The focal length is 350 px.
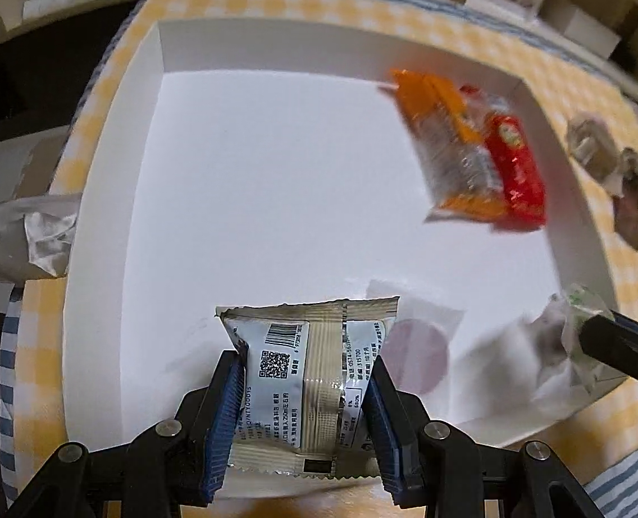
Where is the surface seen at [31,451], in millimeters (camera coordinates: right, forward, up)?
(-147, 111, -98)

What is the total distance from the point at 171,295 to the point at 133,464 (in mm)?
119

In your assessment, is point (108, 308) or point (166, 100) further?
point (166, 100)

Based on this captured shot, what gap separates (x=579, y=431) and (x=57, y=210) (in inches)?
14.57

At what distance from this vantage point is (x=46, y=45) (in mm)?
340

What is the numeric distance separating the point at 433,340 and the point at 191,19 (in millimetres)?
256

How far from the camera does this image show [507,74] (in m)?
0.245

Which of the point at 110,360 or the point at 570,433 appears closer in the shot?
the point at 110,360

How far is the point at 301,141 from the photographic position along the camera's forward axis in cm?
21.8

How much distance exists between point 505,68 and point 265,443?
0.427m

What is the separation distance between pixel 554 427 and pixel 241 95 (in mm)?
319

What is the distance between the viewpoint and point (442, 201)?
0.684 feet

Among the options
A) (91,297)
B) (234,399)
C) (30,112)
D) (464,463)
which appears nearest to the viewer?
(464,463)

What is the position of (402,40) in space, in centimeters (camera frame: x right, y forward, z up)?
(6.6, 22.2, 16.7)

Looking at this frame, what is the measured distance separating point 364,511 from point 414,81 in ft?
0.926

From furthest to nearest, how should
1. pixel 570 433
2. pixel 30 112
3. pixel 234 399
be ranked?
pixel 30 112
pixel 570 433
pixel 234 399

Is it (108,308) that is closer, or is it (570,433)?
(108,308)

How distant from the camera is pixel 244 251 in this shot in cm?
18.3

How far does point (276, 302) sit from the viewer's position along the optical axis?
0.579ft

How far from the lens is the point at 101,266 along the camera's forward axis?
0.140m

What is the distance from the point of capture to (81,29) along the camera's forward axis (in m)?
0.339

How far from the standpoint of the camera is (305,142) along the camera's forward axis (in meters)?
0.218

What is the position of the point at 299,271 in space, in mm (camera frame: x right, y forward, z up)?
(-10, 185, -7)
